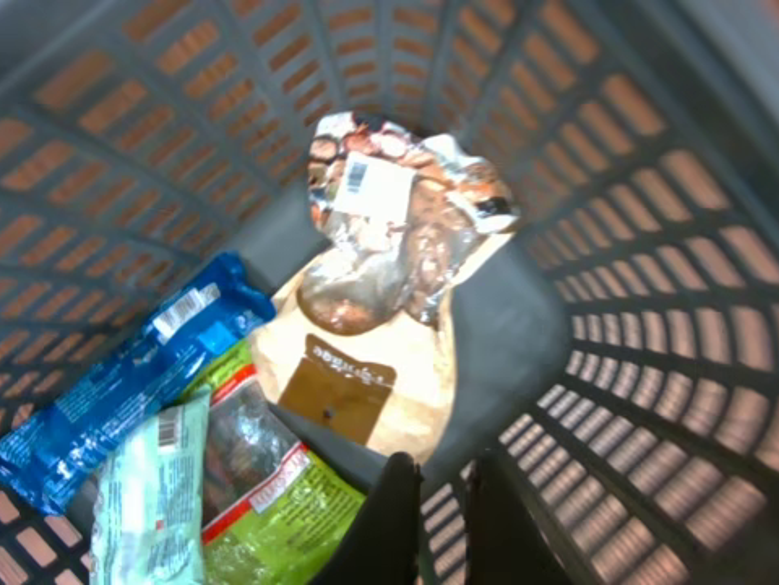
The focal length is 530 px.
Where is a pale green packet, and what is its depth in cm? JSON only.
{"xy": [146, 538], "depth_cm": 32.2}
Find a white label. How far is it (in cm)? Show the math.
Location: (374, 194)
Edge pixels: (342, 180), (408, 198)
Size in the image = √((408 - 342)² + (198 - 180)²) = 68 px
Actual size ≈ 4.5 cm
Distance = focal length · actual size / size in the image = 530 · 4.5 / 68 = 35.1 cm
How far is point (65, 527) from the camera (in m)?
0.351
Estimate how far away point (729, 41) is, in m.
0.143
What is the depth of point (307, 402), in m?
0.370
